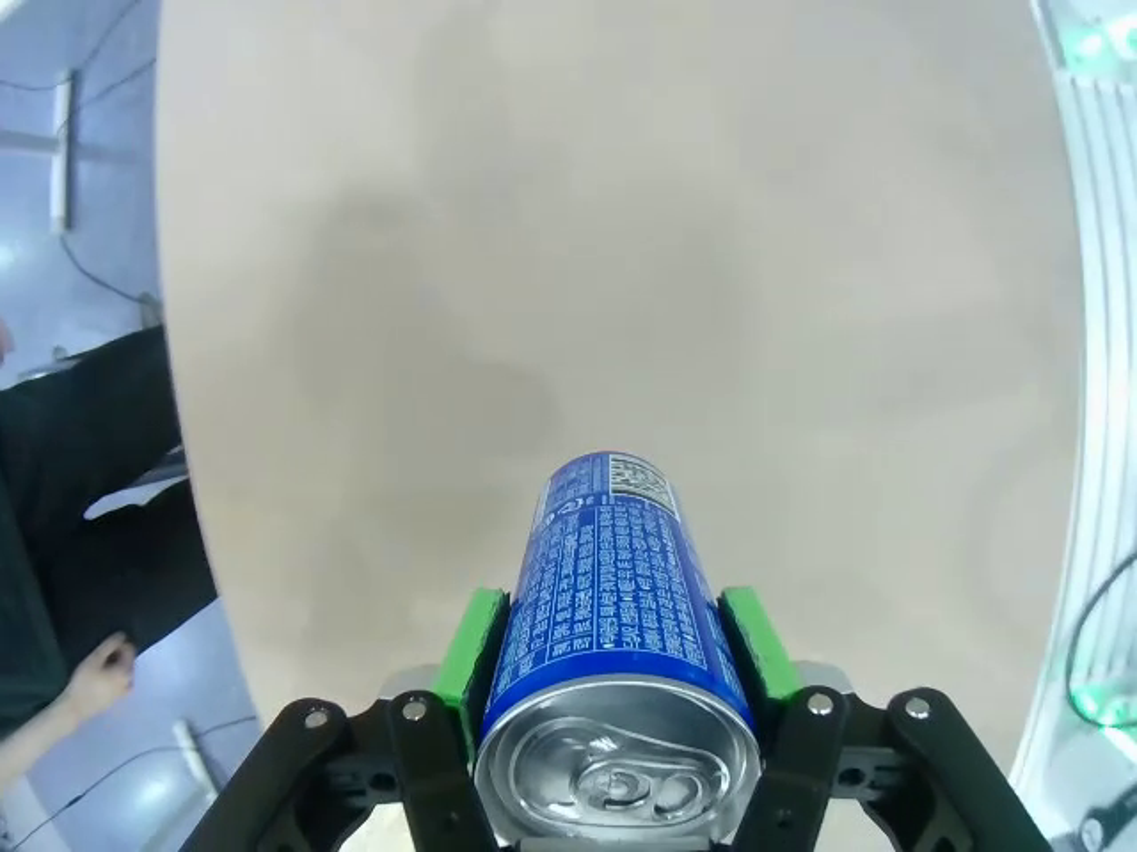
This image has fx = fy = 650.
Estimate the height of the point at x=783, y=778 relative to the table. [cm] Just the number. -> 27.9
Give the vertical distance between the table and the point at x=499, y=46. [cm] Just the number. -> 0.0
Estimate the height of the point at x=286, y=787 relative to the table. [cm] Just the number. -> 28.9
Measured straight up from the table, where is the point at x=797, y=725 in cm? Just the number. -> 26.7
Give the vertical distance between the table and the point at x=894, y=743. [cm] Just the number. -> 26.8
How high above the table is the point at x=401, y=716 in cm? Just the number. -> 27.1
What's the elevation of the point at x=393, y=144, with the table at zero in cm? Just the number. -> 0.0
